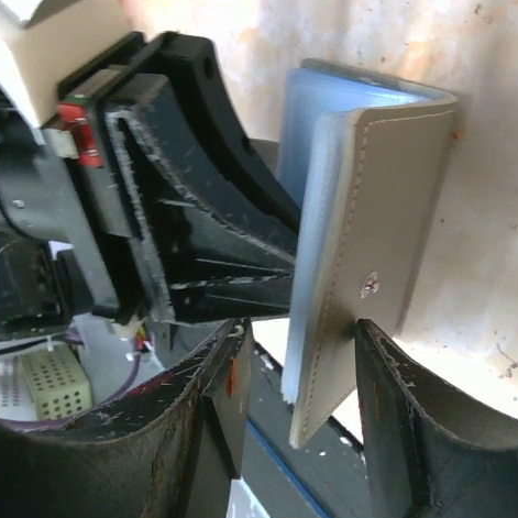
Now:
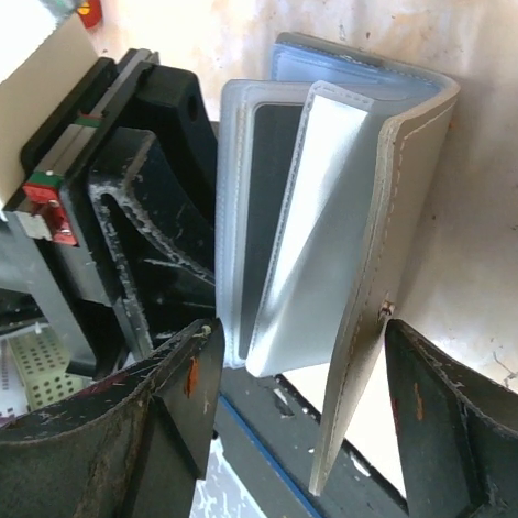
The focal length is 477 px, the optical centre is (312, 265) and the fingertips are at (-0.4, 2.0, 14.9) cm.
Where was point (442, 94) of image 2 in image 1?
[434, 101]
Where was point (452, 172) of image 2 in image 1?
[458, 179]
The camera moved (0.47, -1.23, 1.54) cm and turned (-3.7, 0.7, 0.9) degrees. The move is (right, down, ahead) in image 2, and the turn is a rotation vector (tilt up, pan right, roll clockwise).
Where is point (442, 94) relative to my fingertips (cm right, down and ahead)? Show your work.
Match in image 1: (434, 101)
Lens distortion: too large to triangulate
Estimated depth: about 13.0 cm
Right of the camera = (x - centre x) * depth / focal length = (442 - 312) * 13.0 / 477 = 3.5 cm
Down from the camera = (y - centre y) * depth / focal length = (94 - 265) * 13.0 / 477 = -4.7 cm
From the fingertips = (right, down, depth) - fingertips = (3.5, -4.7, 13.0) - (-0.4, 2.0, 14.9) = (3.9, -6.7, -1.9) cm
Would the fingertips close on that exact spot? no
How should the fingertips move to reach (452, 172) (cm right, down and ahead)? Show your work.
Match in image 1: (458, 179)
Lens distortion: small
With the camera's turn undone = (458, 179) rotated by (3.7, -0.7, -0.9) degrees = (452, 145)
Shift in y = 145 - 172 = -27 px
Pixels from centre = 145 - 265 = -120 px
Depth = (focal length * move down - pixels from centre * move ahead) / shift = (477 * (-1.23) - (-120) * 1.54) / (-27) = (-586.71 - (-184.8)) / (-27) = -401.91 / (-27) = 14.9 cm
Right of the camera = (x - centre x) * depth / focal length = (452 - 312) * 14.9 / 477 = 4.4 cm
Down from the camera = (y - centre y) * depth / focal length = (172 - 265) * 14.9 / 477 = -2.9 cm
From the fingertips = (right, down, depth) - fingertips = (4.4, -2.9, 14.9) - (-0.4, 2.0, 14.9) = (4.8, -4.9, 0.0) cm
Would the fingertips close on that exact spot? no
